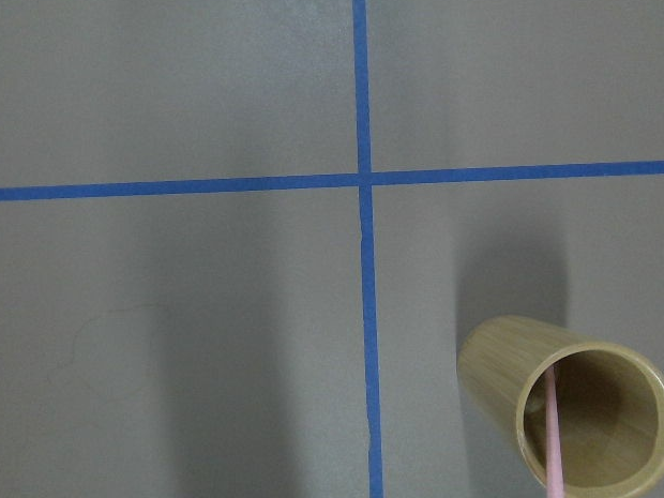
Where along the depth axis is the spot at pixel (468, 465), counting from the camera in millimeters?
369 mm
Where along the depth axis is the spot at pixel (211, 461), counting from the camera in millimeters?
373 mm
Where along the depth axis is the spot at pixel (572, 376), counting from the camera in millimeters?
342 mm
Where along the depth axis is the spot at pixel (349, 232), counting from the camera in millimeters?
373 mm
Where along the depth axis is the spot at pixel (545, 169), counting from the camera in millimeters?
370 mm
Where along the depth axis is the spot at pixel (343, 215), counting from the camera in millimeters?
373 mm
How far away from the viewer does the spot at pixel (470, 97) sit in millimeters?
371 mm
